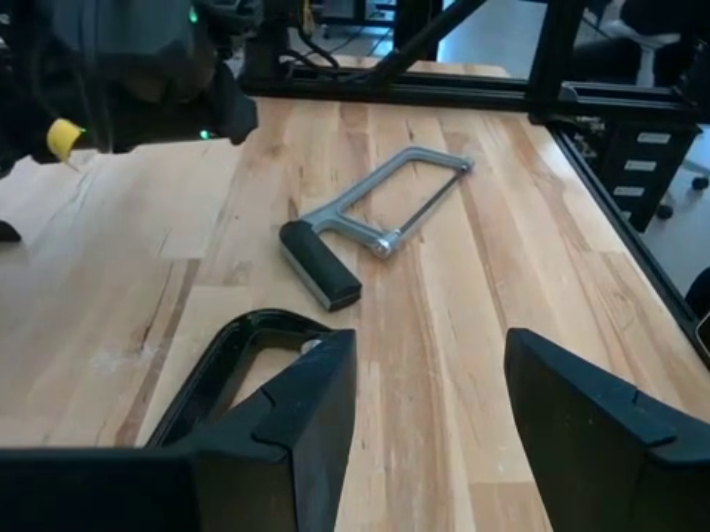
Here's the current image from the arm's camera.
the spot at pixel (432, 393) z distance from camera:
11.5 inches
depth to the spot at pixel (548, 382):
3.1 inches
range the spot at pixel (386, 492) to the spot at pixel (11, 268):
12.4 inches
